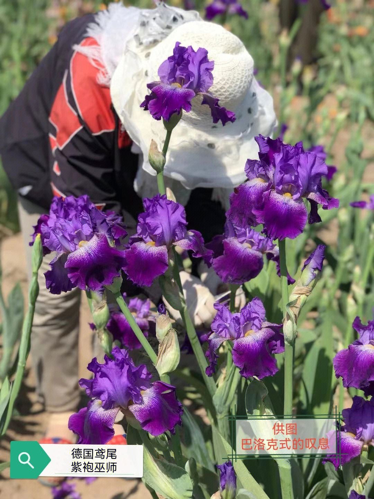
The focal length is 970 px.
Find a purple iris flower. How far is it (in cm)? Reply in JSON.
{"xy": [125, 398], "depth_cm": 126.9}
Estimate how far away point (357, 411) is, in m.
1.383
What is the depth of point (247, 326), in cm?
136.0
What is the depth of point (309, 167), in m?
1.283
